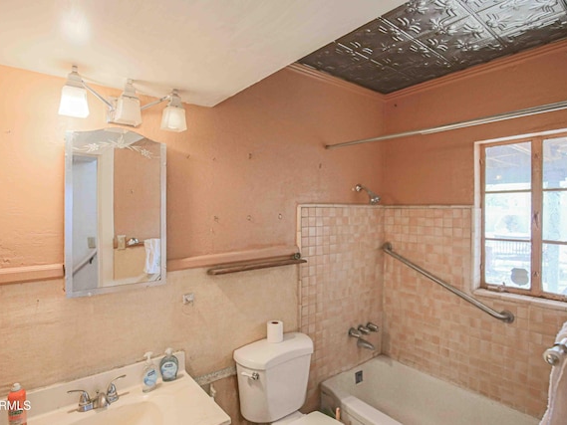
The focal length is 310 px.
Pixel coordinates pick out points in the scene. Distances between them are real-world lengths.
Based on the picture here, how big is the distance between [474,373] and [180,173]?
2.30 m

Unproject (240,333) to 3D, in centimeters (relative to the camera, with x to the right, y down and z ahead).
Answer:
(-25, 71, 183)

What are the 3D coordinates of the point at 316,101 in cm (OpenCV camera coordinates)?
(23, -79, 223)

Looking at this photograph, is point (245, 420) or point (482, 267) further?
point (482, 267)

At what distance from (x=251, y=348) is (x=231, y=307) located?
0.26 meters

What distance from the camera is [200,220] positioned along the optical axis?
1.70 meters

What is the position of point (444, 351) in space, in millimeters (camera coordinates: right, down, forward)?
(1166, 1009, 2299)

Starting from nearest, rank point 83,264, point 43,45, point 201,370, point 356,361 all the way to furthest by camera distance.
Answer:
point 43,45
point 83,264
point 201,370
point 356,361

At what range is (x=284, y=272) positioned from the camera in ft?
6.65

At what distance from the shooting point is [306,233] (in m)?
2.14

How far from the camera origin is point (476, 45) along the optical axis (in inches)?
74.1

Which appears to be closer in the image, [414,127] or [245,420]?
[245,420]

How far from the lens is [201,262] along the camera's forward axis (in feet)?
5.49

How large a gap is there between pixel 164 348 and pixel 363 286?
1544 millimetres

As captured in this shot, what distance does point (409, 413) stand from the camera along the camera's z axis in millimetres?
2340

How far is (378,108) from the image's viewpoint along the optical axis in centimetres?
266

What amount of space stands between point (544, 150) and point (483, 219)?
21.2 inches

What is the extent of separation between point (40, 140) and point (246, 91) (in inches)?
42.3

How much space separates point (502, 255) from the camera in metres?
2.14

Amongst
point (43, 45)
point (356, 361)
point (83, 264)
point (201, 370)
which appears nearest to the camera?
point (43, 45)

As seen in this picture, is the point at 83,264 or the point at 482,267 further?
the point at 482,267

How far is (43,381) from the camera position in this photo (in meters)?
1.28

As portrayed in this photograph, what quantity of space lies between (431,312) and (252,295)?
1.41 meters
